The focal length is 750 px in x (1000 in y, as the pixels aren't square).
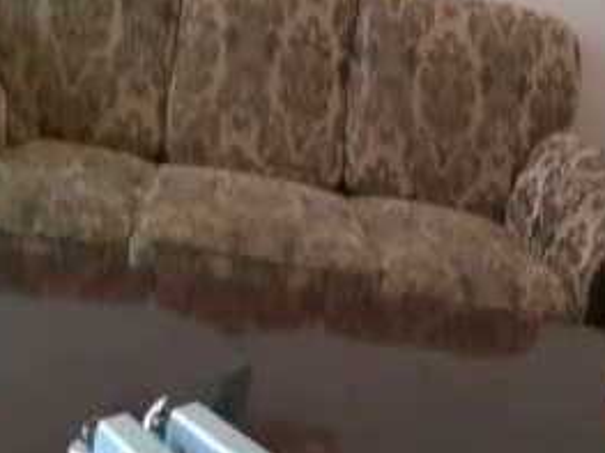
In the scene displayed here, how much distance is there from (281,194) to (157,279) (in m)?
0.807

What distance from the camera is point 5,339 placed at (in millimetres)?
1092

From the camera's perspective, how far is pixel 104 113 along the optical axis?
2283 millimetres

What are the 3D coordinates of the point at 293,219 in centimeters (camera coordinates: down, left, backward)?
(-1.7, 1.8, -192.2)

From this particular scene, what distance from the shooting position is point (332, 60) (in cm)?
238.2

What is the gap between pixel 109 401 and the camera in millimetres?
985

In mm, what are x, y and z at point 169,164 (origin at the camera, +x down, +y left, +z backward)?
(-147, 398, -2327)

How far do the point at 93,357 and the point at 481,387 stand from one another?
58.7 centimetres

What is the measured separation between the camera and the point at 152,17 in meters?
2.306

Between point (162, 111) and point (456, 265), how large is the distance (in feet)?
3.225

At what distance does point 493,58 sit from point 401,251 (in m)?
0.766

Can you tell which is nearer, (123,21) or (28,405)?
(28,405)

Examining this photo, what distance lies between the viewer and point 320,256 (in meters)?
1.806

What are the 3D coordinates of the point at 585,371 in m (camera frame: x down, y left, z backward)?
(0.194, -0.507, -1.309)

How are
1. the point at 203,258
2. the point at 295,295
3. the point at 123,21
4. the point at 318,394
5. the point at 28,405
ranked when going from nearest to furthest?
the point at 28,405 < the point at 318,394 < the point at 295,295 < the point at 203,258 < the point at 123,21

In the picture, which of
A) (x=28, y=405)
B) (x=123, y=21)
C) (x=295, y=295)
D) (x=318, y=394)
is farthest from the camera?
(x=123, y=21)

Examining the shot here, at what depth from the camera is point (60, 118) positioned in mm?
2264

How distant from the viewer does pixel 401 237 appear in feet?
6.607

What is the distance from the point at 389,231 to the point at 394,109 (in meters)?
0.432

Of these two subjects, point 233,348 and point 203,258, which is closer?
point 233,348

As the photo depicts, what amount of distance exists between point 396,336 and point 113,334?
471 millimetres

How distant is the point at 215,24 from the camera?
7.649 feet
